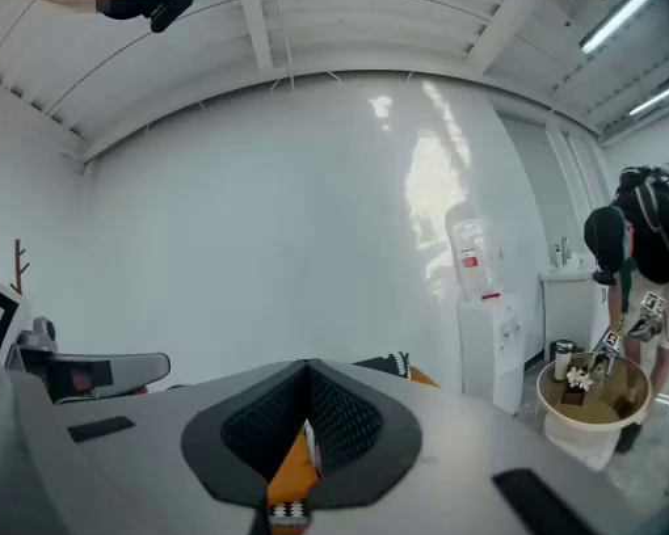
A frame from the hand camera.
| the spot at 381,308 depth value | 1107mm |
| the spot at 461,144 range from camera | 1217mm |
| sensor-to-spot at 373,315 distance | 1101mm |
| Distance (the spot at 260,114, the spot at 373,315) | 1513mm |
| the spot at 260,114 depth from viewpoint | 1099mm |
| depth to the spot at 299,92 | 1133mm |
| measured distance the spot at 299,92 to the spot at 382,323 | 1666mm |
